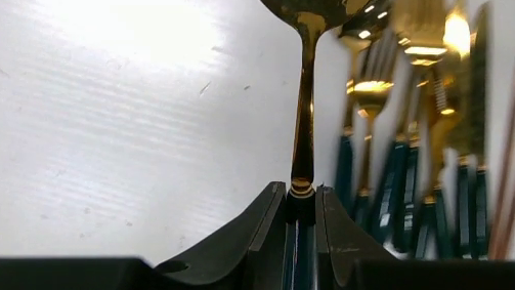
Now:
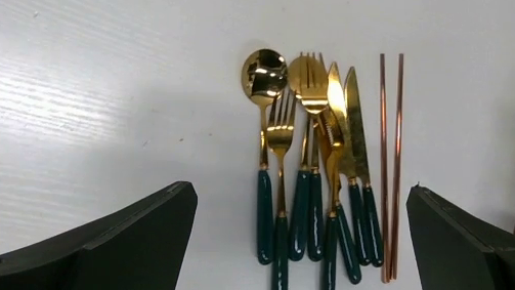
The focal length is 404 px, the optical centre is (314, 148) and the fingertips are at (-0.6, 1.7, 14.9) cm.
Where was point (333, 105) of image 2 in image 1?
[452, 55]
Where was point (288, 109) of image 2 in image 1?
[387, 58]
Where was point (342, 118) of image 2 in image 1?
[462, 74]
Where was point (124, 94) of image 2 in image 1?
[180, 26]
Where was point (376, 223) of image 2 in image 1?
[484, 214]
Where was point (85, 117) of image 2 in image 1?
[135, 53]
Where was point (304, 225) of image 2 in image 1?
[391, 211]
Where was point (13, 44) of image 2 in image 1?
out of view
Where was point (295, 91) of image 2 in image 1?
[400, 34]
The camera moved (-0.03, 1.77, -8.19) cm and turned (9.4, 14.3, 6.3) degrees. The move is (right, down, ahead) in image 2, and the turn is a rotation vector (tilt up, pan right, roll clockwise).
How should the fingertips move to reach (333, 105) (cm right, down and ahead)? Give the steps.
Match in image 1: (452, 55)
Lens distortion: small
Corrected for the turn = (452, 55) rotated by (-9.4, -14.3, -6.3) degrees = (338, 118)
Shift in y = 118 - 105 = 13 px
Pixels from centre = 118 - 148 = -30 px
Depth = (focal length · move down - pixels from centre · move ahead) / shift = (404 · 1.77 - (-30) · (-8.19)) / 13 = (715.08 - 245.7) / 13 = 469.38 / 13 = 36.1 cm
Right of the camera = (x - centre x) · depth / focal length = (333 - 314) · 36.1 / 404 = 1.7 cm
Down from the camera = (y - centre y) · depth / focal length = (105 - 148) · 36.1 / 404 = -3.8 cm
From the fingertips = (right, down, depth) - fingertips = (1.7, -3.8, 36.1) - (-0.6, 1.7, 14.9) = (2.3, -5.5, 21.2) cm
Is that point where the fingertips would close? no
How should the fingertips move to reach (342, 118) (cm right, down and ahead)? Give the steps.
Match in image 1: (462, 74)
Lens distortion: small
Corrected for the turn = (462, 74) rotated by (-9.4, -14.3, -6.3) degrees = (349, 134)
Shift in y = 134 - 118 = 16 px
Pixels from centre = 134 - 148 = -14 px
Depth = (focal length · move down - pixels from centre · move ahead) / shift = (404 · 1.77 - (-14) · (-8.19)) / 16 = (715.08 - 114.66) / 16 = 600.42 / 16 = 37.5 cm
Right of the camera = (x - centre x) · depth / focal length = (342 - 314) · 37.5 / 404 = 2.6 cm
Down from the camera = (y - centre y) · depth / focal length = (118 - 148) · 37.5 / 404 = -2.8 cm
From the fingertips = (right, down, depth) - fingertips = (2.6, -2.8, 37.5) - (-0.6, 1.7, 14.9) = (3.2, -4.5, 22.6) cm
Is that point where the fingertips would close? no
